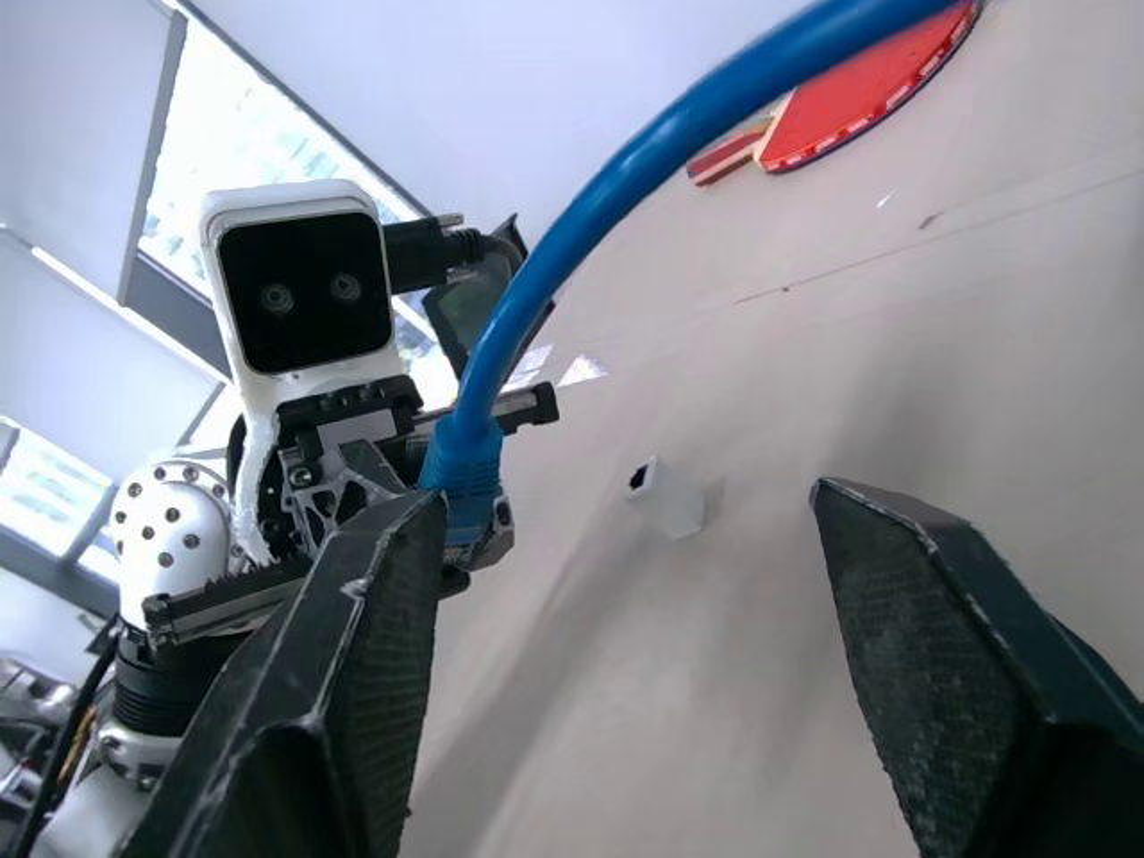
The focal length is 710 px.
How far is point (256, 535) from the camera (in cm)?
20.1
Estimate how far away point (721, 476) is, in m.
0.312
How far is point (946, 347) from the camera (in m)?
0.255
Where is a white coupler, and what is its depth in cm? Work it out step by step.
Location: (665, 496)
Opposite edges: (649, 525), (686, 476)
Size in the image = sqrt((686 - 649)^2 + (525 - 476)^2) = 61 px
Physical size: about 2.6 cm
Distance from the camera = focal length * physical size / size in the image = 710 * 2.6 / 61 = 30.3 cm
